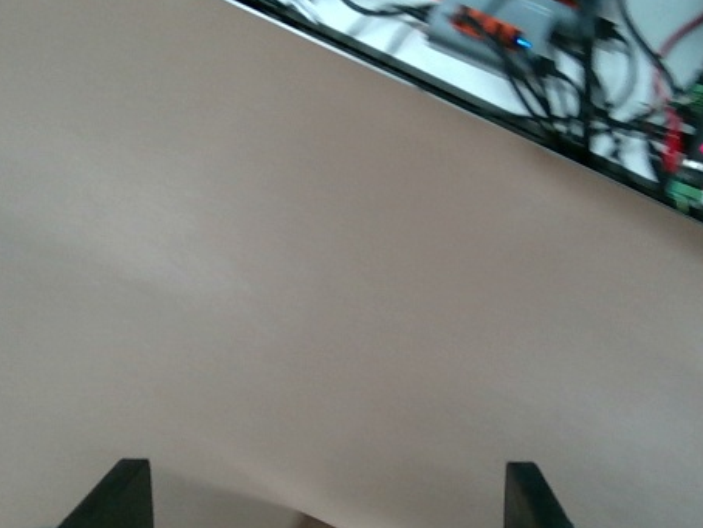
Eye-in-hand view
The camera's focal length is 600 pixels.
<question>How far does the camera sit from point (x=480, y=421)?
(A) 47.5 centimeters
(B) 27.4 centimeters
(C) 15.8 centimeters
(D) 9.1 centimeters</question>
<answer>(A) 47.5 centimeters</answer>
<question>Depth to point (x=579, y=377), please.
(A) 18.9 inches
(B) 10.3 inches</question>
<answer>(A) 18.9 inches</answer>
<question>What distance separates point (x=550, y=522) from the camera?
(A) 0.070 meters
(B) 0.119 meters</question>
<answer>(B) 0.119 meters</answer>
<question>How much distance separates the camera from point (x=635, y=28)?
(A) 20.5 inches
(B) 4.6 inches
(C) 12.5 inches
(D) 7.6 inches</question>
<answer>(A) 20.5 inches</answer>
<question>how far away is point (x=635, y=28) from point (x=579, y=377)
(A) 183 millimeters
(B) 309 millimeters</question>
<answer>(B) 309 millimeters</answer>
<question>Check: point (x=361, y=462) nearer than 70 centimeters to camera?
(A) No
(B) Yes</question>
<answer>(B) Yes</answer>
